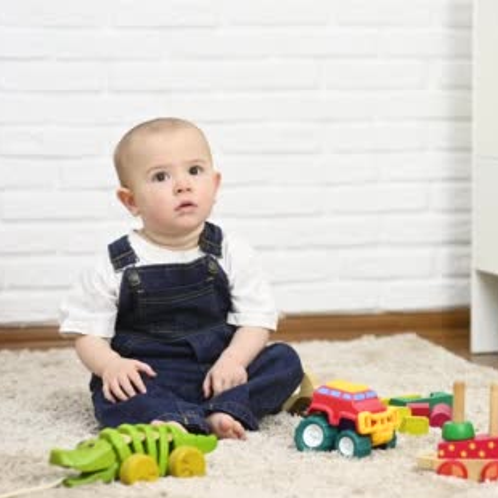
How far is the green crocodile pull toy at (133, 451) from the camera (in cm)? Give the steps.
Opposite edges: (48, 458), (216, 447)
True span ≈ 20.1 cm
Span in pixels = sqrt((216 - 48)^2 + (458 - 447)^2) = 168 px
Focal length ≈ 3170 px
Distance = focal length * true span / span in pixels = 3170 * 20.1 / 168 = 379.3 cm
